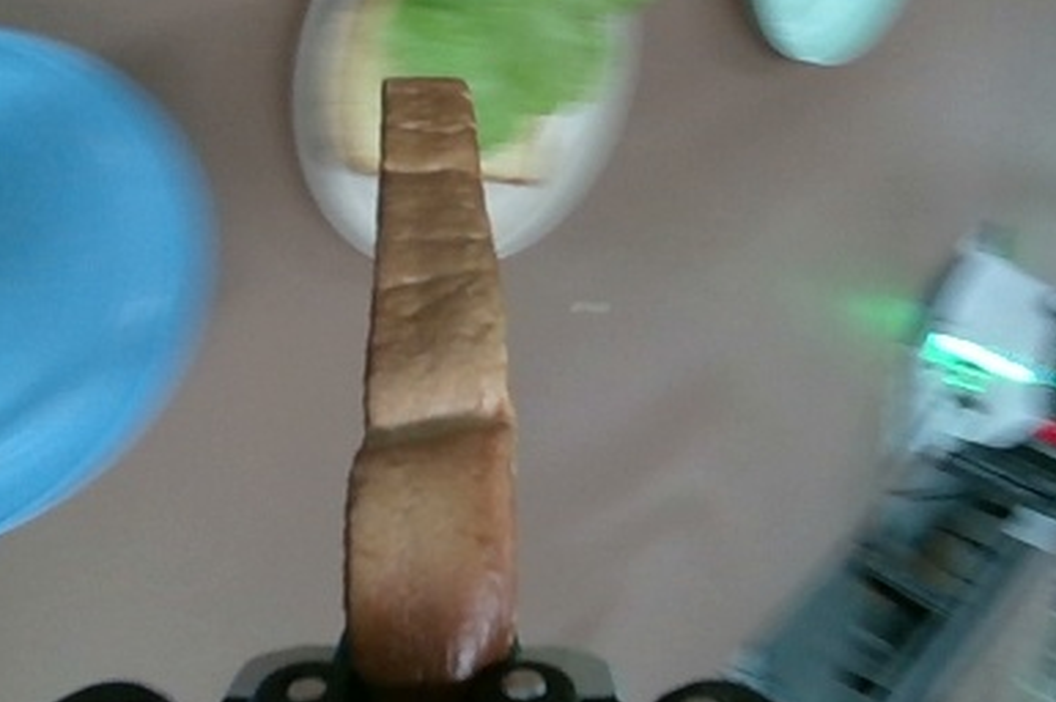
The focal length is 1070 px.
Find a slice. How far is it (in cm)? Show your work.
Pixel: (434, 382)
Endpoints: (366, 382), (508, 382)
Apparent size = 508 - 366 = 142 px
Real size ≈ 1.9 cm
Distance from the camera = focal length * real size / apparent size = 1070 * 1.9 / 142 = 14.3 cm
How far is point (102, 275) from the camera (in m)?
0.423
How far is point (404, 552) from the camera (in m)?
0.122
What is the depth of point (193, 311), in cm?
46.7
